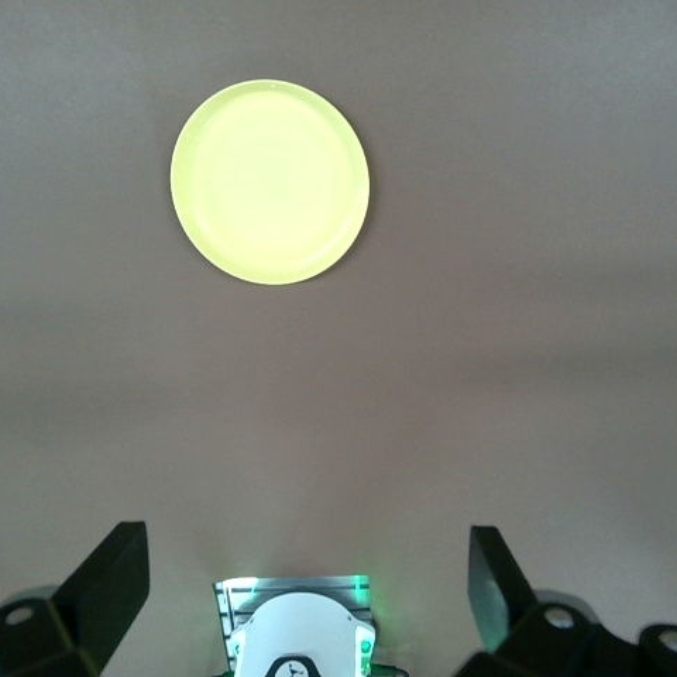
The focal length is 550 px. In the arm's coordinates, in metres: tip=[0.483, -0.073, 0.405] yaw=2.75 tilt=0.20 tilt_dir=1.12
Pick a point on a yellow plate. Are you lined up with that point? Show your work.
Yellow plate: at (270, 169)
Going straight down, the gripper lands at: (339, 272)
Error right in the image ≈ -0.064 m
Error up in the image ≈ 0.100 m
Image right, in the arm's axes = (cos(yaw), sin(yaw)) = (cos(2.75), sin(2.75)) = (-0.924, 0.382)
Image up, in the arm's axes = (-sin(yaw), cos(yaw)) = (-0.382, -0.924)
Move = error right × image right + error up × image up = -0.064 × (-0.924, 0.382) + 0.100 × (-0.382, -0.924) = (0.021, -0.117) m
Goal = tip + move = (0.483, -0.073) + (0.021, -0.117) = (0.504, -0.190) m
Length of the move = √(0.021² + (-0.117)²) = 0.119 m
Lined up (within 0.02 m)? 0.119 ≥ 0.02, so no
